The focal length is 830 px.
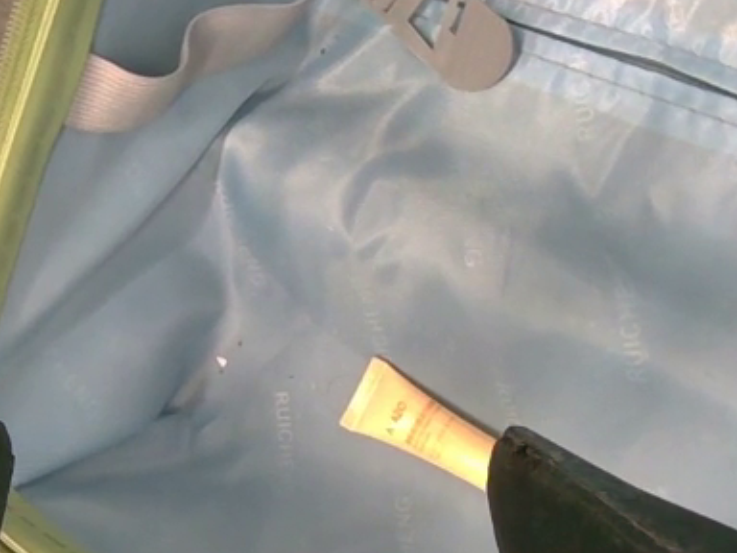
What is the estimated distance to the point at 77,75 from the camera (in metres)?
0.243

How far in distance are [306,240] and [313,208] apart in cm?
1.3

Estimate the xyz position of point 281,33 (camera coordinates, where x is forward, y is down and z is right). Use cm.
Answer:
(30.0, -8.6, -3.2)

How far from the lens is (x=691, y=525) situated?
10.1 cm

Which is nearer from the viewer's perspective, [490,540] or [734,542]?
[734,542]

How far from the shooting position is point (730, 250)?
0.950 feet

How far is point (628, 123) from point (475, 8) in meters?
0.065

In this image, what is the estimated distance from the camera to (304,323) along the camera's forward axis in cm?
33.1

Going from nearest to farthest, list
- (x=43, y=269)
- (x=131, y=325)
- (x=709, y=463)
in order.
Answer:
(x=43, y=269)
(x=709, y=463)
(x=131, y=325)

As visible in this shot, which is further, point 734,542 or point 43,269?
point 43,269

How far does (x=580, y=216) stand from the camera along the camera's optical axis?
29.9 cm

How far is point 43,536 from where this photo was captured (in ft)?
0.809

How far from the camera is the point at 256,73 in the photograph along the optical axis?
0.306 meters

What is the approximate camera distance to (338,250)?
308 millimetres

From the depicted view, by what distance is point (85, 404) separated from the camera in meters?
0.288

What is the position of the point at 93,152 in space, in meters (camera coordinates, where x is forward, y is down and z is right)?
(0.260, -0.040, -0.088)

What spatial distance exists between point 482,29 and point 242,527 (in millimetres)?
196

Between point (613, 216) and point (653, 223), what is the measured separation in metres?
0.013

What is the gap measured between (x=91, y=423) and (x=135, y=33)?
5.33 inches

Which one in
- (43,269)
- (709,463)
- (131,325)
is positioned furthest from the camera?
(131,325)

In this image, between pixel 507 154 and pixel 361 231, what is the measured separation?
5.8 cm

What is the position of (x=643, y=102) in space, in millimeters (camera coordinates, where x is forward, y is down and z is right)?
(297, -57, 90)
